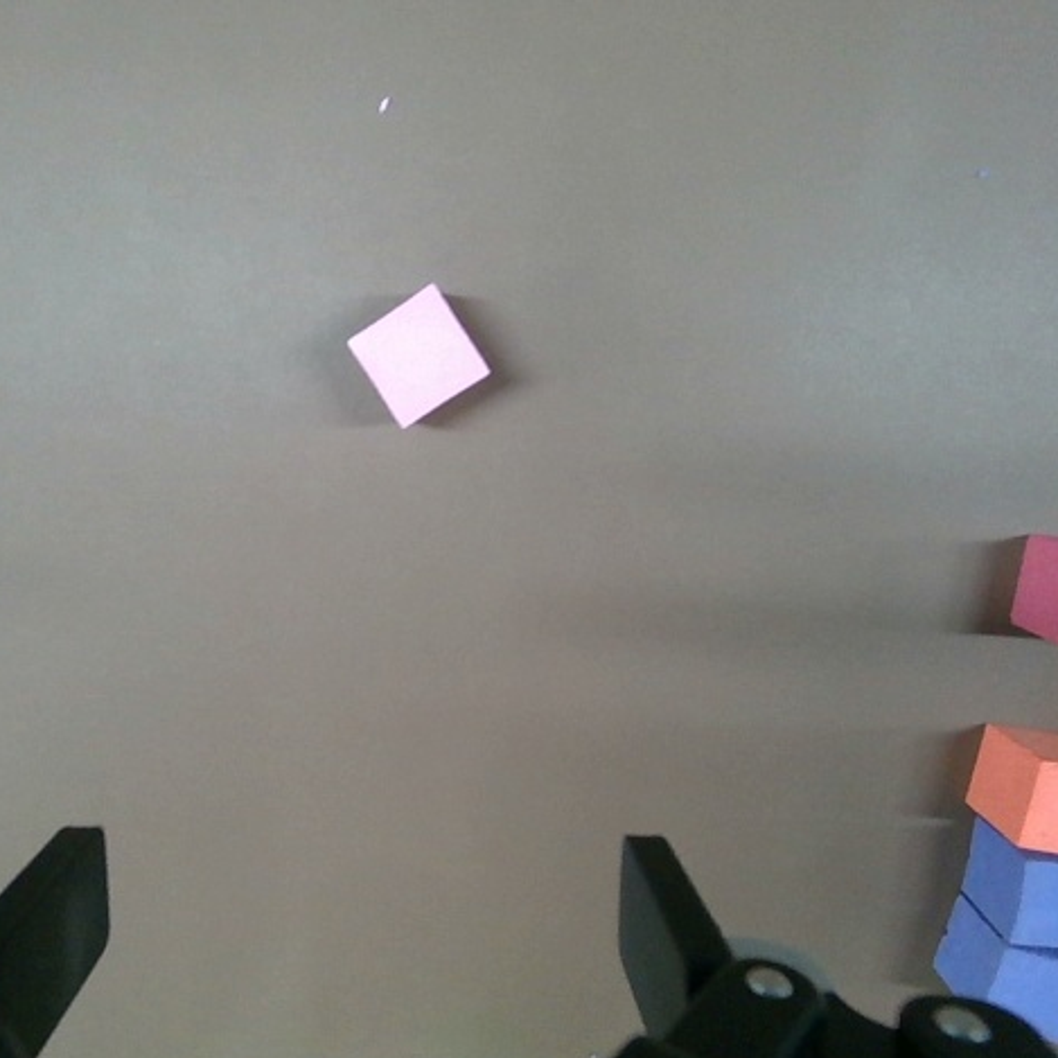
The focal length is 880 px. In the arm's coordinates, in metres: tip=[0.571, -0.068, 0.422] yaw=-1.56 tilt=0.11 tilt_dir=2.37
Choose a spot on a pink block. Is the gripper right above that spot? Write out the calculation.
Pink block: at (420, 359)
Going straight down, the gripper lands at: (454, 537)
Offset right in the picture ~ -0.015 m
Offset up in the picture ~ 0.113 m
Picture right, in the arm's axes = (cos(yaw), sin(yaw)) = (cos(-1.56), sin(-1.56)) = (0.011, -1.000)
Picture up, in the arm's axes = (-sin(yaw), cos(yaw)) = (1.000, 0.011)
Move = offset right * picture right + offset up * picture up = -0.015 * (0.011, -1.000) + 0.113 * (1.000, 0.011) = (0.113, 0.016) m
New position = tip + move = (0.571, -0.068) + (0.113, 0.016) = (0.684, -0.052) m
Distance to move = sqrt(0.113**2 + 0.016**2) = 0.114 m
Lined up (within 0.02 m)? 0.114 >= 0.02, so no
